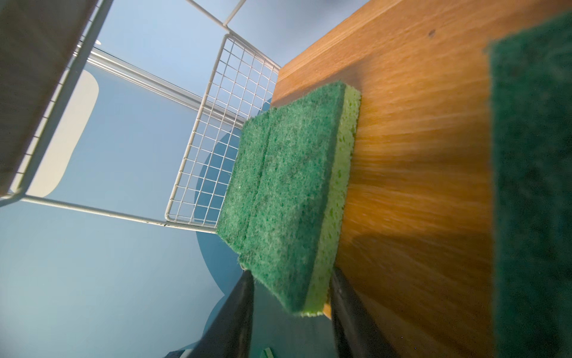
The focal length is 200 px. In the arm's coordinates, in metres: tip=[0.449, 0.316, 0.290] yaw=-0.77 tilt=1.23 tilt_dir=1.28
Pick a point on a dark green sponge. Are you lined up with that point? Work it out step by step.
Dark green sponge: at (521, 287)
Where the gripper would land if it went straight down: (294, 283)
Offset right in the picture ≈ 0.074 m
Offset up in the picture ≈ -0.002 m
Picture right, in the arm's axes = (cos(yaw), sin(yaw)) = (cos(-0.77), sin(-0.77)) = (0.718, -0.696)
Picture up, in the arm's axes = (-sin(yaw), cos(yaw)) = (0.696, 0.718)
Move = offset right × picture right + offset up × picture up = 0.074 × (0.718, -0.696) + (-0.002) × (0.696, 0.718) = (0.052, -0.053) m
New position = tip + move = (0.449, 0.316) + (0.052, -0.053) = (0.501, 0.263) m
Distance to move = √(0.052² + (-0.053)²) = 0.074 m
Lined up (within 0.02 m)? 0.074 ≥ 0.02, so no
